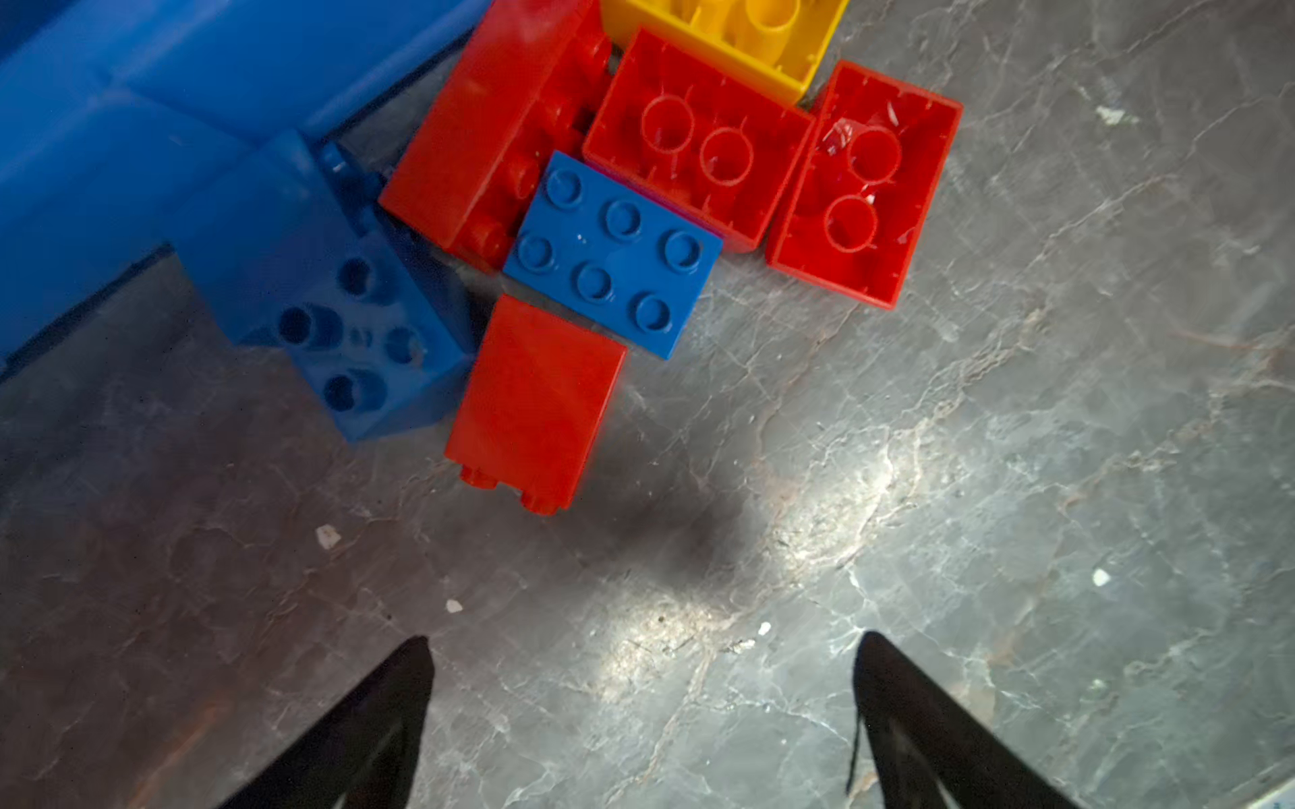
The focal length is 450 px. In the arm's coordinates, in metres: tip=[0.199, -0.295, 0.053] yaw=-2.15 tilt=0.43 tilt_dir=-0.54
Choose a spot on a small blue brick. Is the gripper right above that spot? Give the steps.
Small blue brick: at (609, 254)
Where the gripper would land: (645, 571)
Gap right in the image ≈ -0.009 m
Gap up in the image ≈ 0.084 m
Image right, in the arm's axes = (cos(yaw), sin(yaw)) = (cos(-2.15), sin(-2.15)) = (-0.547, -0.837)
Image up, in the arm's axes = (-sin(yaw), cos(yaw)) = (0.837, -0.547)
Move = gap right · image right + gap up · image up = -0.009 · (-0.547, -0.837) + 0.084 · (0.837, -0.547) = (0.075, -0.038) m
Target = tip + move = (0.199, -0.295) + (0.075, -0.038) = (0.274, -0.333) m
Length of the move = √(0.075² + (-0.038)²) = 0.084 m
Lined up (within 0.02 m)? 0.084 ≥ 0.02, so no
